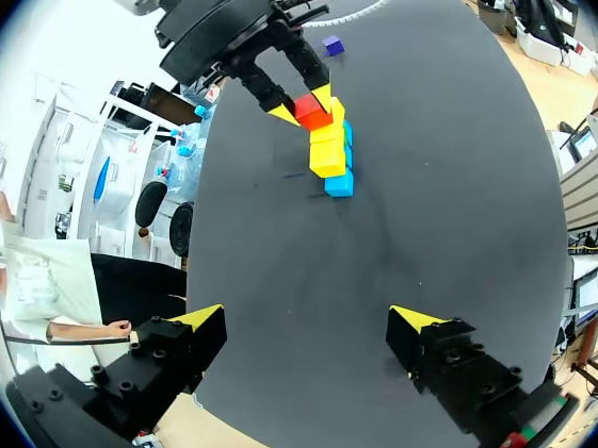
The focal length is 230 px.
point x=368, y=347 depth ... 0.250m.
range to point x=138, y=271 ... 0.868m.
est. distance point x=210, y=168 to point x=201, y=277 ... 0.234m.
